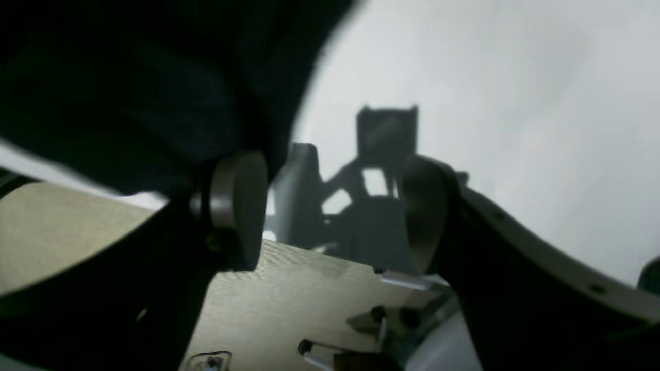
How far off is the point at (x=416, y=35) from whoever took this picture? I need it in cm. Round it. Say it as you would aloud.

sixteen centimetres

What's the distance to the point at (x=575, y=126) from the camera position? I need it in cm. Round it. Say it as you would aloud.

nineteen centimetres

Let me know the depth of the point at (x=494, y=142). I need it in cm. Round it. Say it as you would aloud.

nineteen centimetres

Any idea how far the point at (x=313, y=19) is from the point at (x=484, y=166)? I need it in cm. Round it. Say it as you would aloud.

fifteen centimetres

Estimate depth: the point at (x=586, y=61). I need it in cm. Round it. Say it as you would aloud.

seventeen centimetres

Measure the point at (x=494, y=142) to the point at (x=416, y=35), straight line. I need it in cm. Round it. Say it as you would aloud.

nine centimetres

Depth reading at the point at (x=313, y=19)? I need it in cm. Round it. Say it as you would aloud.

sixteen centimetres

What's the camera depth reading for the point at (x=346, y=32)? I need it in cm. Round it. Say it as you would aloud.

sixteen centimetres

